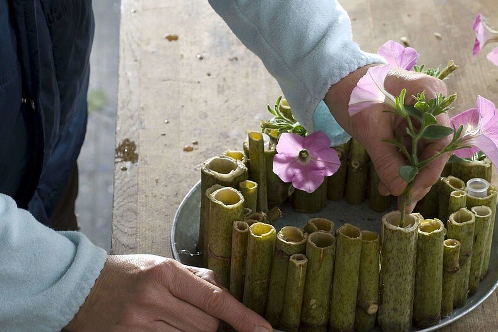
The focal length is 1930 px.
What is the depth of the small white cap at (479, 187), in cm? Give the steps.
Edges: (466, 186), (489, 186)
Physical span ≈ 2.0 cm
Apparent span = 489 - 466 = 23 px
Distance from the camera = focal length * physical span / apparent span = 1930 * 2.0 / 23 = 167.8 cm
